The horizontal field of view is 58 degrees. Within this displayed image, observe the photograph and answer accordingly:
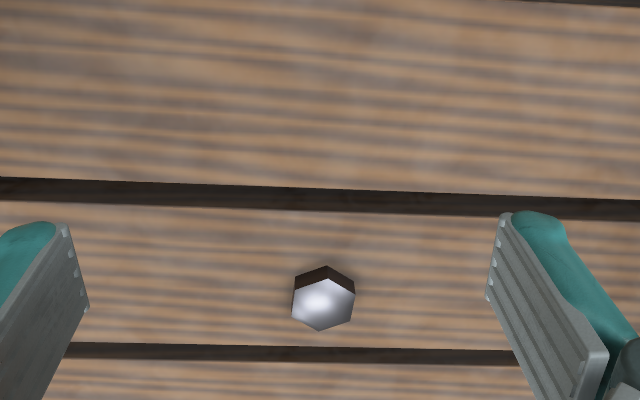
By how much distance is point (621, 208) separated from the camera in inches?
17.14

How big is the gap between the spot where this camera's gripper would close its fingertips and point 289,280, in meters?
0.303

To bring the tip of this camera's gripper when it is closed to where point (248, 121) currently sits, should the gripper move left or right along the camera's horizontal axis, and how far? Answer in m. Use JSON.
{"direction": "left", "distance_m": 0.038}

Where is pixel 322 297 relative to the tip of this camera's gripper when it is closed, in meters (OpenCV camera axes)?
(0.009, 0.057, 0.280)

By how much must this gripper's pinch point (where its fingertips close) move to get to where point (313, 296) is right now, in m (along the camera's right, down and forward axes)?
(0.003, 0.056, 0.281)

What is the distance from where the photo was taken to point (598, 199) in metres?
0.445

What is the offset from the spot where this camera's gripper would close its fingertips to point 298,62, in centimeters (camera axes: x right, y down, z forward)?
(-0.6, -9.8, 21.4)

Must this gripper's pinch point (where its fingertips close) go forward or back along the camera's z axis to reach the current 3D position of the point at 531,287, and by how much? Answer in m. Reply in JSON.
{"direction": "back", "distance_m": 0.022}

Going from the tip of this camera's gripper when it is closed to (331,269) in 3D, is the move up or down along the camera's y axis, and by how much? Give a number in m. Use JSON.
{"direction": "down", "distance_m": 0.038}

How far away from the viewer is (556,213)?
42.3 cm

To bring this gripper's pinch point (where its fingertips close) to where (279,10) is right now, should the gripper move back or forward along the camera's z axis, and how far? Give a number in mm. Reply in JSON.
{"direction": "forward", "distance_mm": 198}

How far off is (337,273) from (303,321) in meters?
0.045

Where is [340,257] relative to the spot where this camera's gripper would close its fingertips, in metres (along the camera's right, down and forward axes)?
(0.023, 0.029, 0.290)

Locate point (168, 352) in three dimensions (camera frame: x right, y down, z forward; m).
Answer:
(-0.127, 0.128, 0.481)

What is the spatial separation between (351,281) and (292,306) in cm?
4.8

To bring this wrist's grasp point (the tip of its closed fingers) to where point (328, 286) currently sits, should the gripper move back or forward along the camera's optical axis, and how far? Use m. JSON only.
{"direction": "forward", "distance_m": 0.279}

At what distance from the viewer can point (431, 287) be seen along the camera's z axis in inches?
17.45

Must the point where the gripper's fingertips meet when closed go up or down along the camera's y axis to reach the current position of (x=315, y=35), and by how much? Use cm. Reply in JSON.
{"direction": "up", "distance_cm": 11.2}

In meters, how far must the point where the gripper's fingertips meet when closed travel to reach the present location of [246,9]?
0.235

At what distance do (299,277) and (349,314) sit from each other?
0.047m
